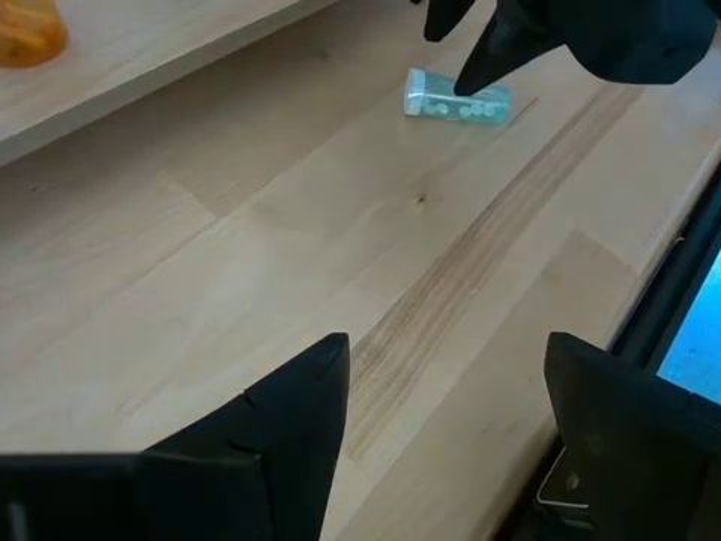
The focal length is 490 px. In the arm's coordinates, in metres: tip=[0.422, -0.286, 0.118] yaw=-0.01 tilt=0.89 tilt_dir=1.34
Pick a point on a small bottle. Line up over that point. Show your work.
Small bottle: at (431, 99)
Going straight down, the gripper lands at: (353, 448)
Offset right in the image ≈ 0.033 m
Offset up in the image ≈ 0.195 m
Image right, in the arm's axes = (cos(yaw), sin(yaw)) = (cos(-0.01), sin(-0.01)) = (1.000, -0.010)
Image up, in the arm's axes = (-sin(yaw), cos(yaw)) = (0.010, 1.000)
Move = offset right × image right + offset up × image up = 0.033 × (1.000, -0.010) + 0.195 × (0.010, 1.000) = (0.035, 0.195) m
New position = tip + move = (0.422, -0.286) + (0.035, 0.195) = (0.457, -0.091) m
Distance to move = √(0.035² + 0.195²) = 0.198 m
Lined up already (within 0.02 m)? 0.198 ≥ 0.02, so no
